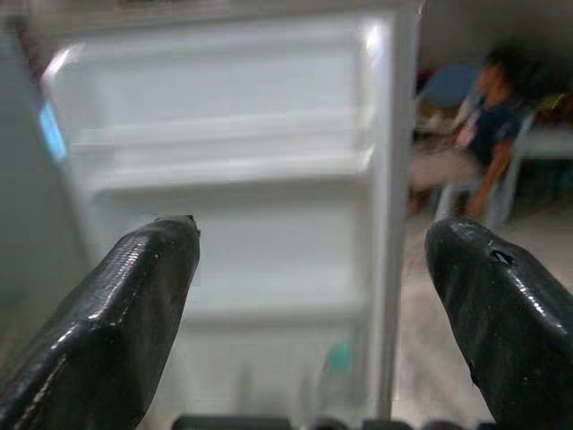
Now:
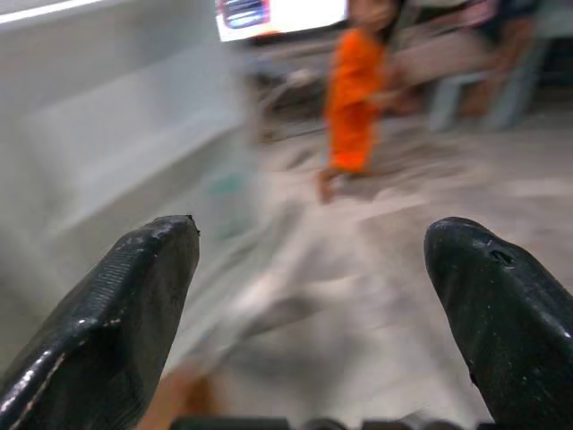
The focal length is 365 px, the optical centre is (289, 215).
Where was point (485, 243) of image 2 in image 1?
on the gripper
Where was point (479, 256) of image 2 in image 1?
on the gripper
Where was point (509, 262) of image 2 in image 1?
on the gripper
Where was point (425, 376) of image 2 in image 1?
out of view
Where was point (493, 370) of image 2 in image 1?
on the gripper
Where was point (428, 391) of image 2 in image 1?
out of view
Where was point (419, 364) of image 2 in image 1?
out of view
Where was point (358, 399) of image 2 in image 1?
out of view
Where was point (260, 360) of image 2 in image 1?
out of view
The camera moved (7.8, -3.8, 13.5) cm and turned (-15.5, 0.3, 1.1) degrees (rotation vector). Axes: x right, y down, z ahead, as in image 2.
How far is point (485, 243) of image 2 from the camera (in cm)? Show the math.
In image 1: it moves with the camera, so can't triangulate
Depth by eye ≈ 8.1 cm
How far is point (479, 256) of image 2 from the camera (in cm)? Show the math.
In image 1: it moves with the camera, so can't triangulate
Depth by eye ≈ 7.9 cm
